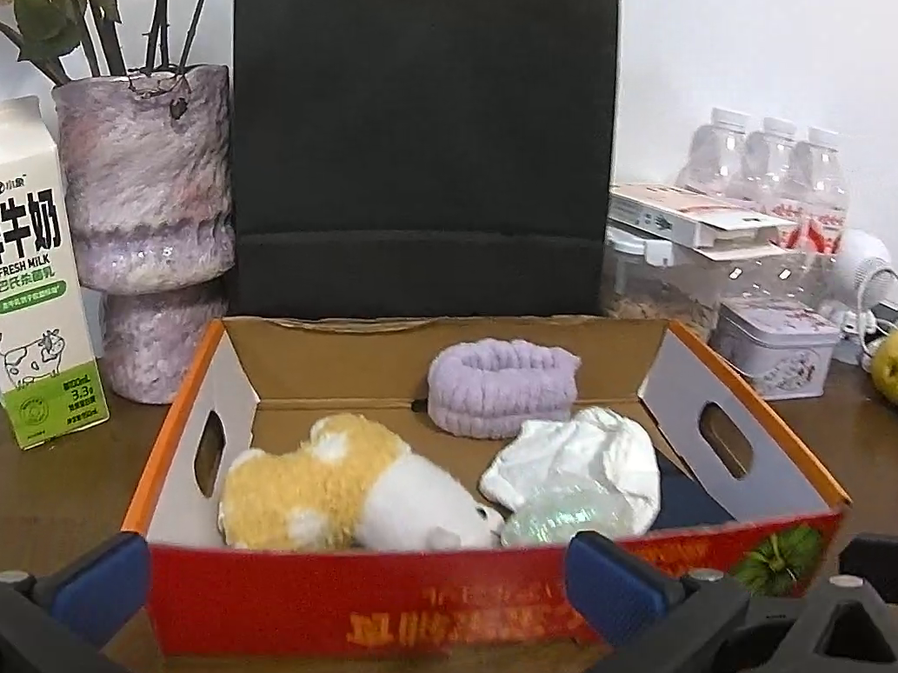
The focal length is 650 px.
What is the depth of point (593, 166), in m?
0.398
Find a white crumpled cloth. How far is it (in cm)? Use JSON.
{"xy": [580, 468], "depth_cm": 32.2}
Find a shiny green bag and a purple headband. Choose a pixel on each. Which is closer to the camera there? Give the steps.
Shiny green bag: at (554, 524), depth ≈ 27.2 cm
Purple headband: at (502, 381), depth ≈ 39.6 cm
Depths: 27.2 < 39.6
Closer to the camera: shiny green bag
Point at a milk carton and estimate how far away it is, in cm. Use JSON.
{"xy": [23, 276], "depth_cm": 37.2}
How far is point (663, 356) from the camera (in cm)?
43.9
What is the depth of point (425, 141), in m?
0.398
